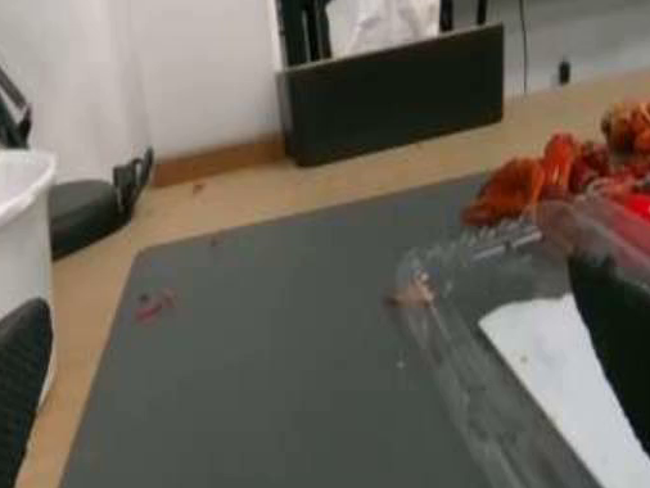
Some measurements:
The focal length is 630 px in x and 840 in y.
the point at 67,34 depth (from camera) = 70.0 cm
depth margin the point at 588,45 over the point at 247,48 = 228.4 cm
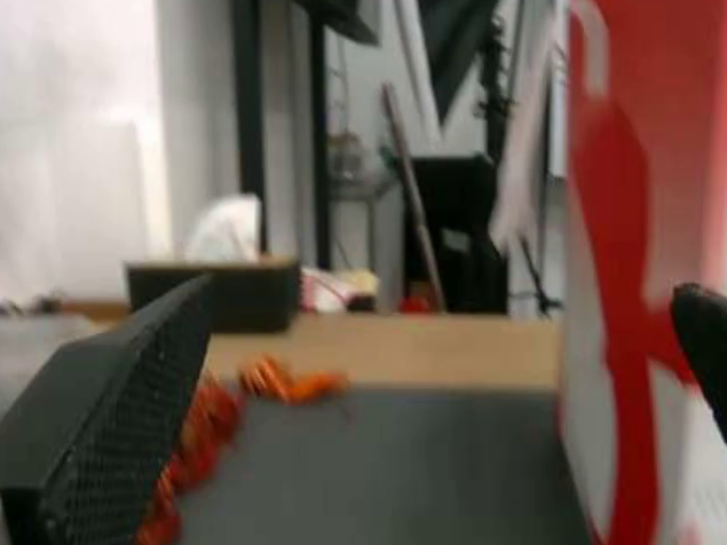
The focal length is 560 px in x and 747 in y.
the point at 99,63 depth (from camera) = 88.8 cm
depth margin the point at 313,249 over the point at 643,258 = 132.3 cm
